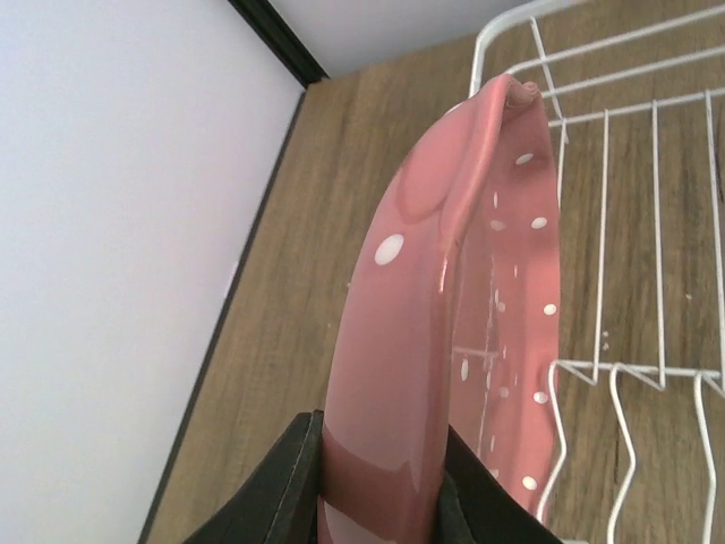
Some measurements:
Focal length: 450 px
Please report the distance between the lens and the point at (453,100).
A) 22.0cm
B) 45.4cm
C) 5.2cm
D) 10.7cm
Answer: B
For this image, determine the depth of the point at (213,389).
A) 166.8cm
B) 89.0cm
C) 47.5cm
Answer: C
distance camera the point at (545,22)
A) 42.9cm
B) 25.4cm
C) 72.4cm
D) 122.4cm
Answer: A
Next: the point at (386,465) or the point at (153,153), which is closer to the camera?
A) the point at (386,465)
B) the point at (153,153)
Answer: A
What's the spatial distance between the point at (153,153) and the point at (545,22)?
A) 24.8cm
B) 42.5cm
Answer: B
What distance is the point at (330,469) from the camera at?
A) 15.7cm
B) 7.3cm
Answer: B
